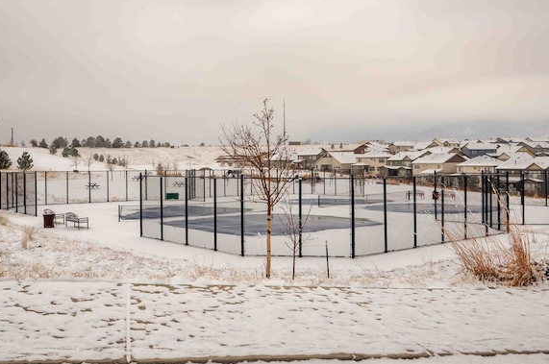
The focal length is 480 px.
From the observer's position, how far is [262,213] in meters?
36.1

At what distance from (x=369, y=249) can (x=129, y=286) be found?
13.3m

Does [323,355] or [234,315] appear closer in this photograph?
[323,355]

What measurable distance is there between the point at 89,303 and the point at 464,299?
17.6 ft

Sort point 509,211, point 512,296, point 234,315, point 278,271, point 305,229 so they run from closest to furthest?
point 234,315
point 512,296
point 509,211
point 278,271
point 305,229

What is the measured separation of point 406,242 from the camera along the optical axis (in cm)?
2058

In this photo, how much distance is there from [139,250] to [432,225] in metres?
15.1

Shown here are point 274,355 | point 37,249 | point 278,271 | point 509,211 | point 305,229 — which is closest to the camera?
point 274,355

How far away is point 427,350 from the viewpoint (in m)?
5.12

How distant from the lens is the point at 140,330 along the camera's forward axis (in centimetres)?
551

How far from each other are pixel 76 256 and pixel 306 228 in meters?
13.3

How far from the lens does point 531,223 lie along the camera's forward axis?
26.0 m

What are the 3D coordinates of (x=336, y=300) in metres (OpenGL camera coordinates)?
(0.89, -1.72, -7.01)

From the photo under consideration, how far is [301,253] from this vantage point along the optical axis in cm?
1726

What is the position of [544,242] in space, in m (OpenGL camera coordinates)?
(8.48, -1.91, -15.24)

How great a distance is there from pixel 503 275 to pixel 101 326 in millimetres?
6617

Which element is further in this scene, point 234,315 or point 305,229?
point 305,229

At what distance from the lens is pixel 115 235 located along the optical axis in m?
23.1

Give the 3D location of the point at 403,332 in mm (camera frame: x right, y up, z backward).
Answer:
(1507, -1767, -5649)

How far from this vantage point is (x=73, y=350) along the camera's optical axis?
4.92 meters

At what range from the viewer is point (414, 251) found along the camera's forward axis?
731 inches

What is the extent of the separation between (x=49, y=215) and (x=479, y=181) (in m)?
59.0

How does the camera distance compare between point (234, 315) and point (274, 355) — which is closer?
point (274, 355)
